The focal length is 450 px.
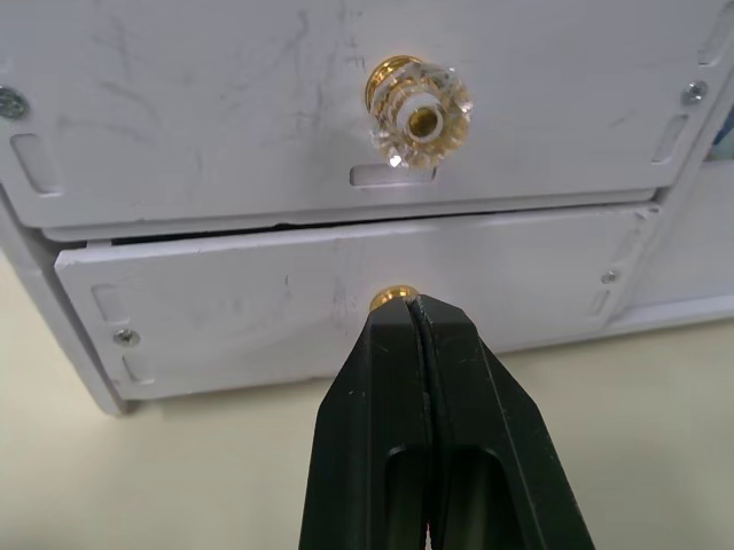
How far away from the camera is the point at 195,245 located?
9.9 cm

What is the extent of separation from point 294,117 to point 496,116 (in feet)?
0.14

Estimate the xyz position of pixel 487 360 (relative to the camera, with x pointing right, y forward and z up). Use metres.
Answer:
(0.020, 0.070, -0.015)

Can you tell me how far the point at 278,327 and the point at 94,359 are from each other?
4.7 cm

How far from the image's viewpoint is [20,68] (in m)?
0.07

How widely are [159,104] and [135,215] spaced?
2.4cm

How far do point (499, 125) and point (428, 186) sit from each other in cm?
2.0

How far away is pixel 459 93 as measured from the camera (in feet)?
0.28

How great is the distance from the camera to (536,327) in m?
0.14

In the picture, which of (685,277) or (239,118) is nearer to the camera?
(239,118)

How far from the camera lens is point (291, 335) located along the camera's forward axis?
4.70 inches

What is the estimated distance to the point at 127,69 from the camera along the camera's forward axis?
7.6cm

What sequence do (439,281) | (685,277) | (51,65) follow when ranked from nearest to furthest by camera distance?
1. (51,65)
2. (439,281)
3. (685,277)

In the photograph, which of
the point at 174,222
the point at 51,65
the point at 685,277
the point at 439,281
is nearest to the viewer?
the point at 51,65

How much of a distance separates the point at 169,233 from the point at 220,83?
3.4 centimetres

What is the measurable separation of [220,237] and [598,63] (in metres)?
0.09

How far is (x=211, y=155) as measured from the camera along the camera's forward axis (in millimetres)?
87

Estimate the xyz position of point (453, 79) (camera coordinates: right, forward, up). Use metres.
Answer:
(0.017, 0.086, 0.036)

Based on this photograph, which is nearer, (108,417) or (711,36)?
(711,36)

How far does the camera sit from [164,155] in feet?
0.28

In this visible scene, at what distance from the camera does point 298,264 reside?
106mm

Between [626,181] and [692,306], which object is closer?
[626,181]

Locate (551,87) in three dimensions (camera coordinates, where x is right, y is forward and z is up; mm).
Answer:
(39, 93, 37)
